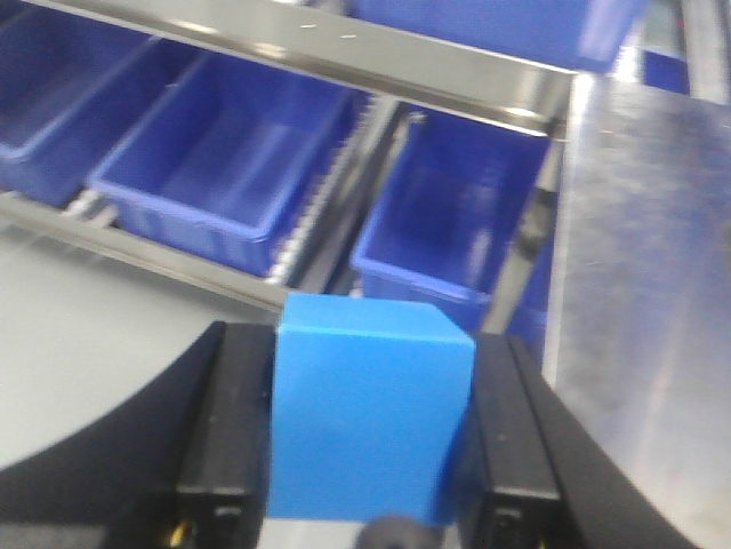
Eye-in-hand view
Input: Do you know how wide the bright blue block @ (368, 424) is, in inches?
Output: It measures about 1.3 inches.
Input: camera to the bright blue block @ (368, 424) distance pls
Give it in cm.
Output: It's about 10.0 centimeters away.
